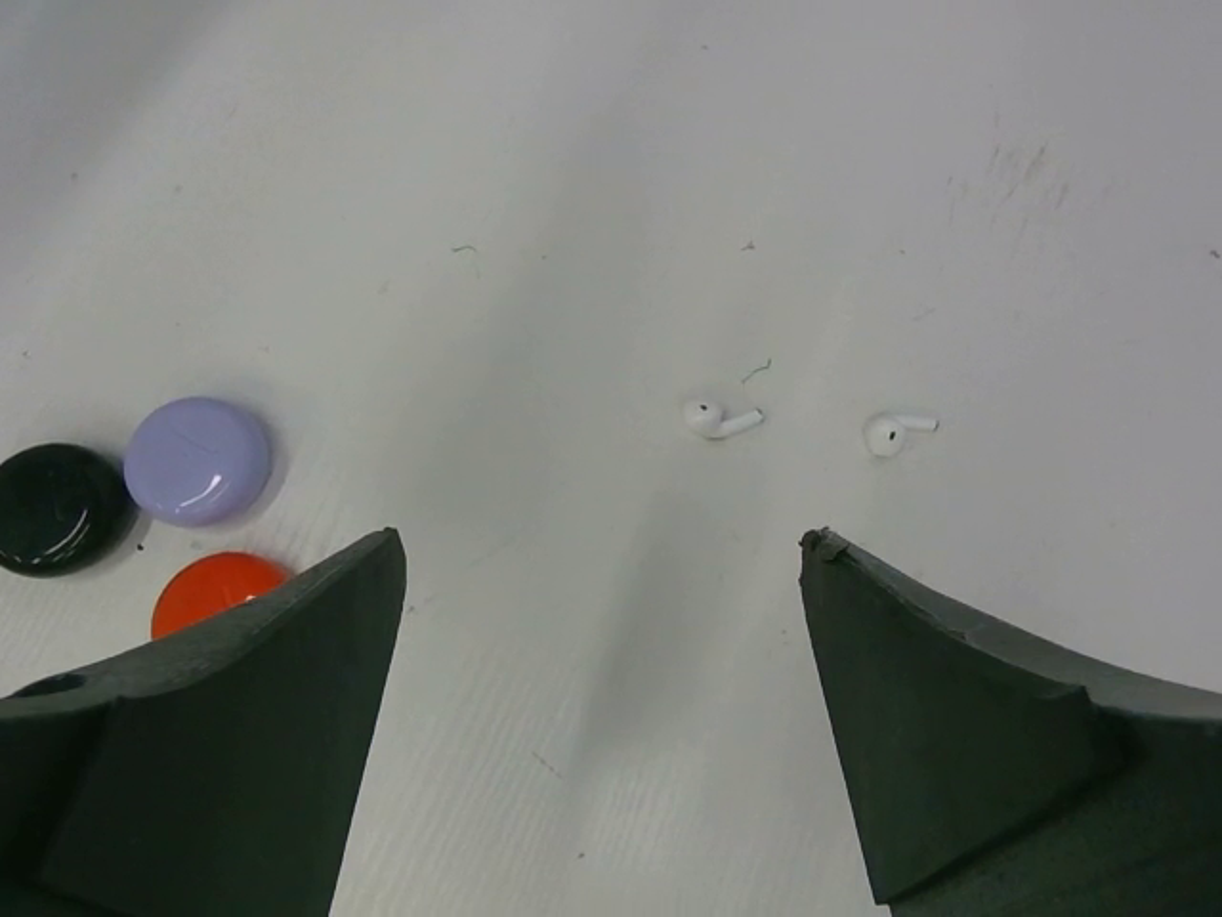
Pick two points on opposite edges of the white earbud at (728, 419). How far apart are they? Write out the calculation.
Physical span ≈ 3.3 cm
Opposite edges: (684, 419), (762, 419)
Span in pixels = 762 - 684 = 78 px
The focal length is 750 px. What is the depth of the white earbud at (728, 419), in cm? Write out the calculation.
Distance = focal length × physical span / span in pixels = 750 × 3.3 / 78 = 31.7 cm
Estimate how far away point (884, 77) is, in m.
0.36
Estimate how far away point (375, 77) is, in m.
0.34
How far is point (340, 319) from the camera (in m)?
0.31
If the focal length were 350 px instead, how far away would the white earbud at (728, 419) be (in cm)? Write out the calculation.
Distance = focal length × physical span / span in pixels = 350 × 3.3 / 78 = 14.8 cm
